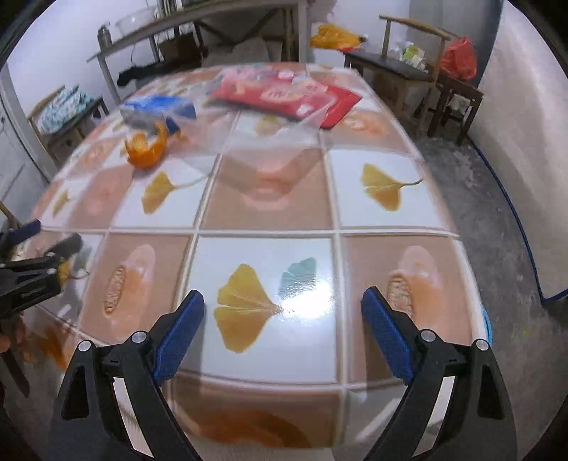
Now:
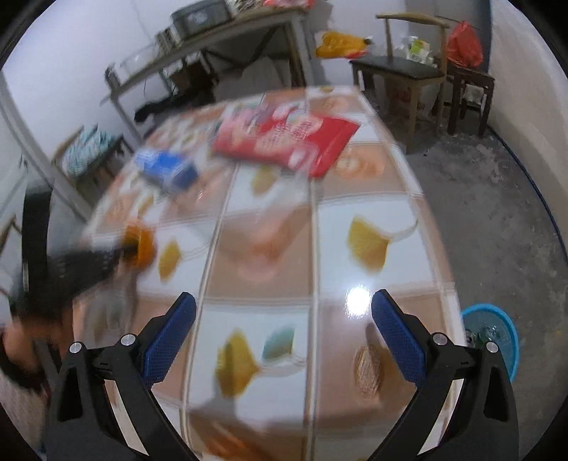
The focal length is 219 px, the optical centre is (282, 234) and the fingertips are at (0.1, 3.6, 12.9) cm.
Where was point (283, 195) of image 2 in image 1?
[292, 137]
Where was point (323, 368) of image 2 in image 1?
[352, 303]
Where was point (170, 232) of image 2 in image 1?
[159, 166]
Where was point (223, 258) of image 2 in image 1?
[224, 190]
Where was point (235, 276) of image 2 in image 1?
[238, 207]
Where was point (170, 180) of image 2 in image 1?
[164, 118]
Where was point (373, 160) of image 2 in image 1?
[377, 124]
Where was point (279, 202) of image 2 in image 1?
[288, 141]
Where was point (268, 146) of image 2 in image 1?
[275, 97]
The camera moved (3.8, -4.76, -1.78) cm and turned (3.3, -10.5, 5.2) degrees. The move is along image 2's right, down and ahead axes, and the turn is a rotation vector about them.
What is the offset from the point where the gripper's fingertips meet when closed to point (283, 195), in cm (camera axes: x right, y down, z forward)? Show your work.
Same point in image 1: (292, 137)
Lens distortion: too large to triangulate
Depth by eye ≈ 22.5 cm
Right of the camera = (x - centre x) × depth / focal length = (283 - 282) × 22.5 / 219 = 0.1 cm
Down from the camera = (y - centre y) × depth / focal length = (195 - 234) × 22.5 / 219 = -4.0 cm
From the fingertips = (right, down, depth) - fingertips = (0.1, -4.0, 22.5) - (0.1, 3.6, 12.9) = (0.0, -7.6, 9.6) cm
Would the fingertips close on that exact spot? no
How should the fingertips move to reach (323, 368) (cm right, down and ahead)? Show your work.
Same point in image 1: (352, 303)
Lens distortion: noticeable, but triangulation still works here
Without the rotation = (352, 303) rotated by (-3.3, 10.5, -5.2) degrees = (409, 314)
Disparity in x = 409 - 323 = 86 px
Pixels from centre = 409 - 282 = 127 px
Depth = (focal length × move right - pixels from centre × move ahead) / disparity = (219 × 3.8 - 127 × (-1.78)) / 86 = (832.2 - (-226.06)) / 86 = 1058.26 / 86 = 12.3 cm
Right of the camera ≈ 2.7 cm
Down from the camera ≈ 8.9 cm
From the fingertips = (right, down, depth) - fingertips = (2.7, 8.9, 12.3) - (0.1, 3.6, 12.9) = (2.6, 5.3, -0.6) cm
Would the fingertips close on that exact spot? no
